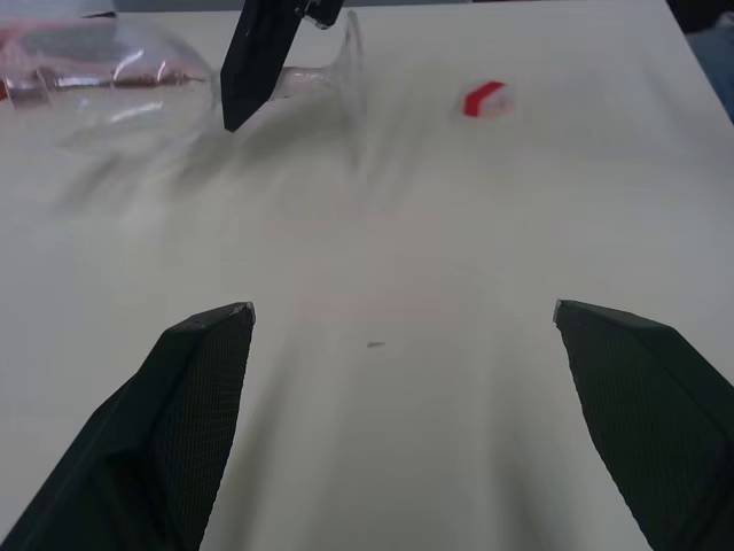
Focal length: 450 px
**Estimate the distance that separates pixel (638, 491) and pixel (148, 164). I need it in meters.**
About 0.286 meters

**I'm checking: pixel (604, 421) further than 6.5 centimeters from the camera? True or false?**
True

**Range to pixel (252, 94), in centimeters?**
About 24.8 centimeters

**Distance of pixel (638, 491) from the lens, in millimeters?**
About 72 millimeters

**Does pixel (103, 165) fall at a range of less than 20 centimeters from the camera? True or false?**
False

